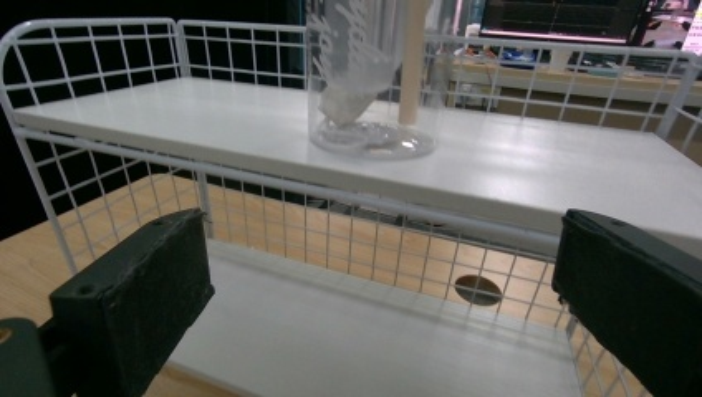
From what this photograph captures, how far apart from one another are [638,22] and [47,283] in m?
2.468

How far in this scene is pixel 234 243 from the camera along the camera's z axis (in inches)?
16.54

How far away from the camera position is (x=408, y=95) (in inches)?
6.75

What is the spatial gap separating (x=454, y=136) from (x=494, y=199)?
8.4cm

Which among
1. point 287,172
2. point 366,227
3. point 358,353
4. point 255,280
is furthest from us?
point 366,227

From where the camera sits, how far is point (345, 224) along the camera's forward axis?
49.9 centimetres

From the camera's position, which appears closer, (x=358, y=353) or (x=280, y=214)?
(x=358, y=353)

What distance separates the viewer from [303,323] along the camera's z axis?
12.62 inches

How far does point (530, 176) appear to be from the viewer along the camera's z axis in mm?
178

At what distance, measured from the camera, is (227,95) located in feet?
0.997

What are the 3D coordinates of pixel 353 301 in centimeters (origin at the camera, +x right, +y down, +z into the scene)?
(0.3, 10.0, 34.5)

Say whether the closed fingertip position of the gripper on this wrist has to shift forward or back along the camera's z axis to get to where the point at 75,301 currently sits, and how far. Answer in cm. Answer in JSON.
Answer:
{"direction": "back", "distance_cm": 6.0}

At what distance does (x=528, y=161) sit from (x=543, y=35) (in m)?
2.167

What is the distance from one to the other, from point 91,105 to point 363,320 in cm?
27.5

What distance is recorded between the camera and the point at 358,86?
17.0 centimetres

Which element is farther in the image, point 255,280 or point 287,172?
point 255,280

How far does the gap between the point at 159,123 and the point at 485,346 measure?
11.92 inches

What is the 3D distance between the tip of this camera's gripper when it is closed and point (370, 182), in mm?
56

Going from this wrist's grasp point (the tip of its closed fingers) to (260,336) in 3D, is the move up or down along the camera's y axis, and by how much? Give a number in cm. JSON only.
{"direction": "down", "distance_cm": 11.2}

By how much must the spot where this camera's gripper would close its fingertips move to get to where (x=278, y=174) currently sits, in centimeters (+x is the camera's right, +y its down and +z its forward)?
(-4.5, -1.8, 6.9)

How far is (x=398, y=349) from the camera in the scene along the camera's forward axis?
0.982ft

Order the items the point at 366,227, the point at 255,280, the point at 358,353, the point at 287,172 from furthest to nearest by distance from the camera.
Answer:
the point at 366,227
the point at 255,280
the point at 358,353
the point at 287,172

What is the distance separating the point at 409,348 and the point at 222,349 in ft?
0.506

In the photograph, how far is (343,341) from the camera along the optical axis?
304 mm

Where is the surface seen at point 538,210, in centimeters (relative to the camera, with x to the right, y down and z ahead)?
(7.8, 0.5, 14.9)

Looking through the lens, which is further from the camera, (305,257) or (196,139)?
(305,257)

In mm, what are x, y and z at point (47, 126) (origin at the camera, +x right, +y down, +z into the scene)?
(-196, -46, 231)
